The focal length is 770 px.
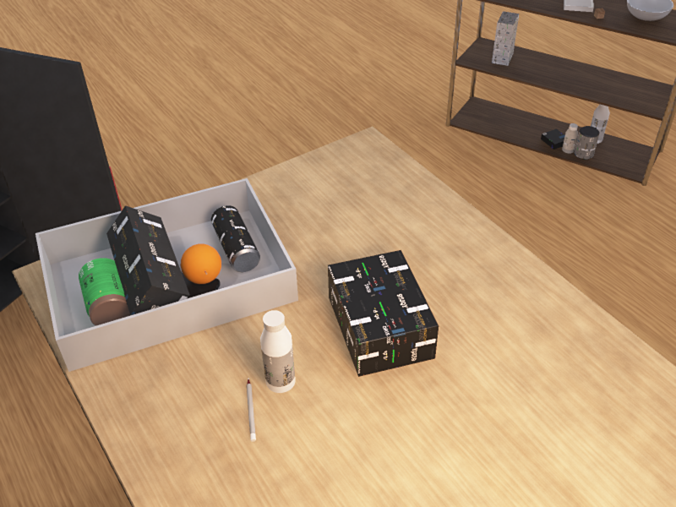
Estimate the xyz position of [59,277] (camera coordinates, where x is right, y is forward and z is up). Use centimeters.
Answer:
(-48.5, 134.0, -4.2)

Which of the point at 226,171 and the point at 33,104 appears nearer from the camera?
the point at 33,104

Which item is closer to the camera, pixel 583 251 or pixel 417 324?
pixel 417 324

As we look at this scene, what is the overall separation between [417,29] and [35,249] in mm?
2177

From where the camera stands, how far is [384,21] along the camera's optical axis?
12.591ft

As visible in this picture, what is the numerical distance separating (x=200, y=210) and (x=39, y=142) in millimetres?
928

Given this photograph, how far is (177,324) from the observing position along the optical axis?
3.996ft

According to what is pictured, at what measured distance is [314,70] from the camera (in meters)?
3.50

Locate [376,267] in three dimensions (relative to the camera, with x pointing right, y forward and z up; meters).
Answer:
(0.062, 1.236, -0.022)

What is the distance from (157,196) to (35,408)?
96.3cm

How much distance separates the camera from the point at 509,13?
2893 mm

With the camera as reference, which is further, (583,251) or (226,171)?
(226,171)

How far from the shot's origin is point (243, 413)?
1.13 meters

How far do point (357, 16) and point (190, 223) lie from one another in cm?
273.3

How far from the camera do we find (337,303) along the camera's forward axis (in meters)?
1.23

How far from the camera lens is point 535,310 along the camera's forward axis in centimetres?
126.8

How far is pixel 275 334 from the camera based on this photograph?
1.08m
